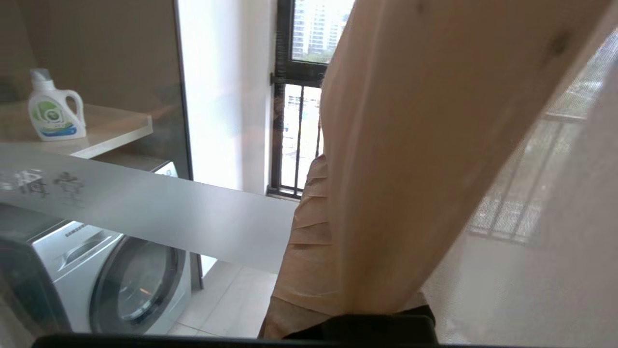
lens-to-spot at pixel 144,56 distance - 1.21 m
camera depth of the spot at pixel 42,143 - 1.10 m
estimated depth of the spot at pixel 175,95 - 1.26 m
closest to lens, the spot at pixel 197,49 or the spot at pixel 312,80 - the spot at pixel 197,49
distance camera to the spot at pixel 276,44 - 1.75 m
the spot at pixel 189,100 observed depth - 1.31 m
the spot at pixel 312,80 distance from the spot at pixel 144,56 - 0.90 m
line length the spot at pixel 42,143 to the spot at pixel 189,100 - 0.54 m
